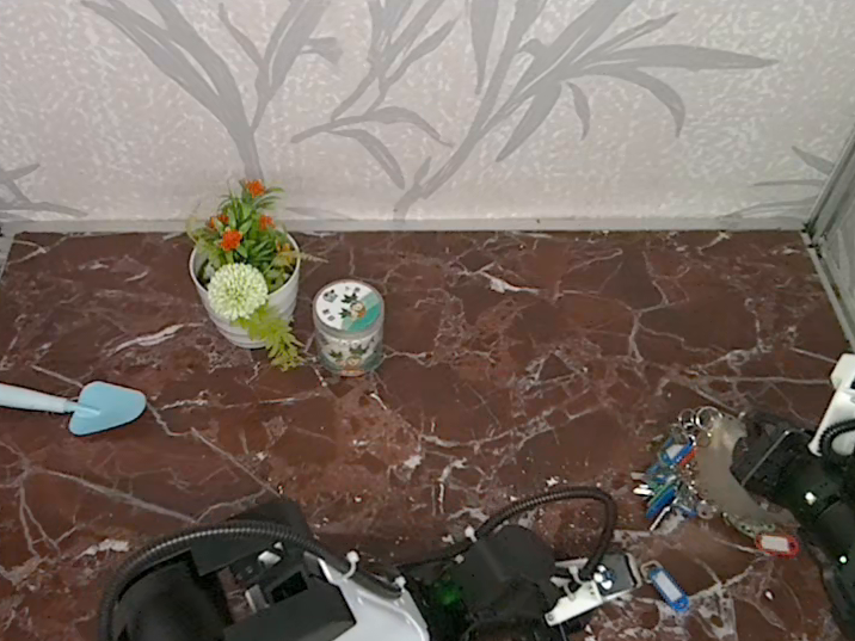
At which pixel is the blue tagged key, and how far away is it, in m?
(659, 579), 0.910 m
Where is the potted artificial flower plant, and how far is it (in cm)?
(247, 270), 96.7 cm
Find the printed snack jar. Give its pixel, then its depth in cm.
(350, 315), 103.4 cm
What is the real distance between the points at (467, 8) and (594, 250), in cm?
38.6
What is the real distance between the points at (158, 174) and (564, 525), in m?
0.710
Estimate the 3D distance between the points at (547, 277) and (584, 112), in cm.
22.2
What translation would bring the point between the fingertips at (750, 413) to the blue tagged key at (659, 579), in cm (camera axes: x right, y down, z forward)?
-5.5, 18.3, 8.9
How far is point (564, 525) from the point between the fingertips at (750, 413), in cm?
24.0
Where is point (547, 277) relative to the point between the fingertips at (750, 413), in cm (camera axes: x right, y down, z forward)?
-11.5, -13.9, 36.3
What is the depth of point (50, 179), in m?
1.225
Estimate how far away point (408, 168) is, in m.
1.223
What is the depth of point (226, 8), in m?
1.035
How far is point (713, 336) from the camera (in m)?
1.125
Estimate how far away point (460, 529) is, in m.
0.953
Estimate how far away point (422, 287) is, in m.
1.177
